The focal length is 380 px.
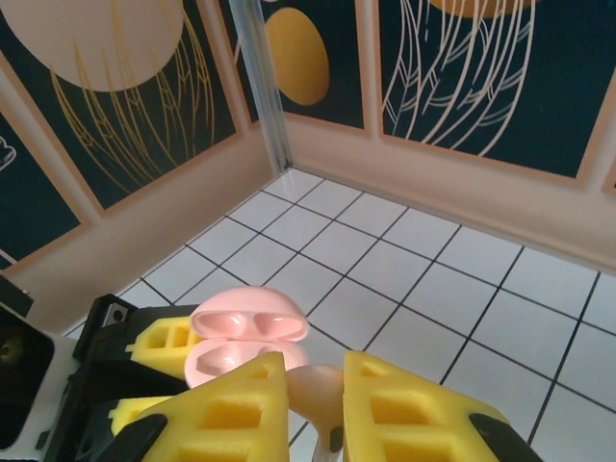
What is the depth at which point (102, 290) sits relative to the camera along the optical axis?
0.697m

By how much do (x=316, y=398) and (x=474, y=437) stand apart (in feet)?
0.138

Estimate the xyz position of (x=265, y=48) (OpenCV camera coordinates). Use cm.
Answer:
(-8.5, -37.1, 75.3)

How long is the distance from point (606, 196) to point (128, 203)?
74.3 cm

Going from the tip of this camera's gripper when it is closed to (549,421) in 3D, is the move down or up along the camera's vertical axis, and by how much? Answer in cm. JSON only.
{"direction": "down", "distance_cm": 16.3}

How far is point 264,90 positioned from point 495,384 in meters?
0.677

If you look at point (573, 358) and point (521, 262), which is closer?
point (573, 358)

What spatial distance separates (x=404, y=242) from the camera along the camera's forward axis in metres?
0.634

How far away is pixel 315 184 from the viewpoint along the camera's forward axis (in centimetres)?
80.6

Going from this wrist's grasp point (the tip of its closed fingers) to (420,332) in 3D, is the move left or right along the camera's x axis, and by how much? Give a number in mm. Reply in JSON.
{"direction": "right", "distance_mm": 148}

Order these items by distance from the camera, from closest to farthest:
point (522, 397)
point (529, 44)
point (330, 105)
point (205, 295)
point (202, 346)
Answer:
point (202, 346)
point (522, 397)
point (529, 44)
point (205, 295)
point (330, 105)

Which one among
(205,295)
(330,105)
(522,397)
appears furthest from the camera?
(330,105)

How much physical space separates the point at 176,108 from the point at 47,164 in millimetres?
233

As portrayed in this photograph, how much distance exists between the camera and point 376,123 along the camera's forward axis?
0.686 meters

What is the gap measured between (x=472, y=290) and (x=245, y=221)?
16.70 inches

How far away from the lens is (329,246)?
656mm

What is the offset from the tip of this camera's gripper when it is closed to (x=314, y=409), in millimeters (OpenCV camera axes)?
(-1, 7, -2)

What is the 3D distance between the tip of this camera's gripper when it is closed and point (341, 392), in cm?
0.7

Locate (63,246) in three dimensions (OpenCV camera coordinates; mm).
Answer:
(-404, 20, 623)

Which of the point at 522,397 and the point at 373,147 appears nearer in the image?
the point at 522,397

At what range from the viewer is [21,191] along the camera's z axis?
55.5cm

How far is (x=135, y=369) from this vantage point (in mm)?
170

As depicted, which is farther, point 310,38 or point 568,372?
point 310,38

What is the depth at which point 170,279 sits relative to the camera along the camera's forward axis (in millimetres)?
659

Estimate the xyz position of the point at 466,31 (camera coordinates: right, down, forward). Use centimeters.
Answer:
(20.9, -26.9, 49.7)

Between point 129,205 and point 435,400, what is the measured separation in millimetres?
713

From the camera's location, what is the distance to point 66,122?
57.0 centimetres
